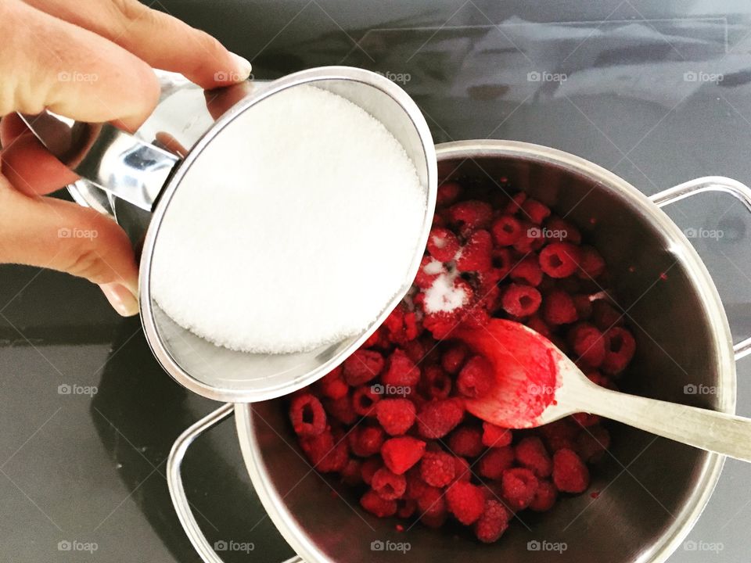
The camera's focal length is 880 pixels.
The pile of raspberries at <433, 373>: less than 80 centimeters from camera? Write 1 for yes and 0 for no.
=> 1
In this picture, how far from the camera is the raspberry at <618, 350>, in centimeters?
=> 40.7 centimeters
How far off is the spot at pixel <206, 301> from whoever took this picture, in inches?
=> 13.2 inches
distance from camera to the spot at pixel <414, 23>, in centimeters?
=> 46.4 centimeters
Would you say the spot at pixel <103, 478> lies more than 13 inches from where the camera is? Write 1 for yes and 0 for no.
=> 1
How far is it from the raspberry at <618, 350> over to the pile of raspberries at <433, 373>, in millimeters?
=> 86 millimeters
